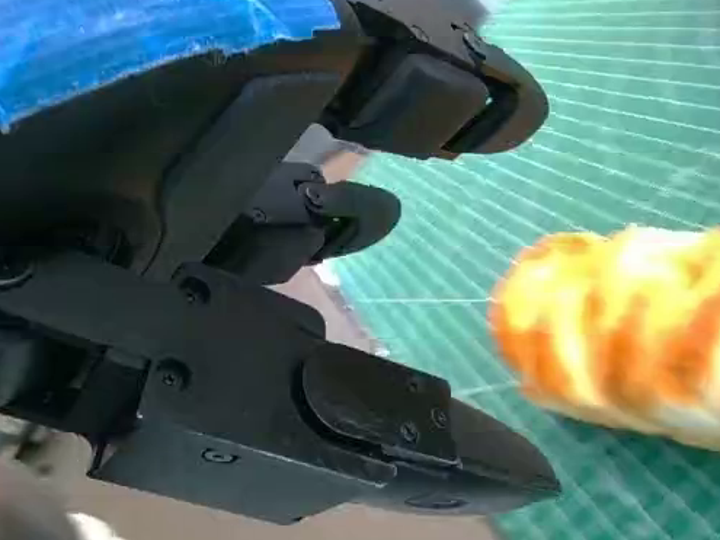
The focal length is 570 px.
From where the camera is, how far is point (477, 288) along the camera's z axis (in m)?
0.277

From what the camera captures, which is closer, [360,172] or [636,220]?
[636,220]

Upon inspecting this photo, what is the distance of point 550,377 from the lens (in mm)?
174

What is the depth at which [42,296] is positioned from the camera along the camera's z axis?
0.193ft

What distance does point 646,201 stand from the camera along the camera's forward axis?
0.774ft

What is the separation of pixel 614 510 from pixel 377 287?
191mm

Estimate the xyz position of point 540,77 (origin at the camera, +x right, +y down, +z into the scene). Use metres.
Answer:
(0.105, -0.112, 0.346)

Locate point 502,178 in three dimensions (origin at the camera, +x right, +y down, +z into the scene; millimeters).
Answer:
(76, -49, 314)

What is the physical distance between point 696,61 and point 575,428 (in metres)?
0.174

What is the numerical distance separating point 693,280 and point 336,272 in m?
0.258

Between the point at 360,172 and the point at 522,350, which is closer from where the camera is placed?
the point at 522,350

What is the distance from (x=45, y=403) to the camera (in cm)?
6.8

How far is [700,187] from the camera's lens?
8.73 inches

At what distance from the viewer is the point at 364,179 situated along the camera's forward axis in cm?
44.5

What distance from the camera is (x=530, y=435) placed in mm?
209

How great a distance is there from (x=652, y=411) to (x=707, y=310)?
0.100ft

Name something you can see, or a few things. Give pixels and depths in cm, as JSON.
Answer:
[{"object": "roll", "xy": [643, 328], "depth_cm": 15.2}]

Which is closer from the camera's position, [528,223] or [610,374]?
[610,374]
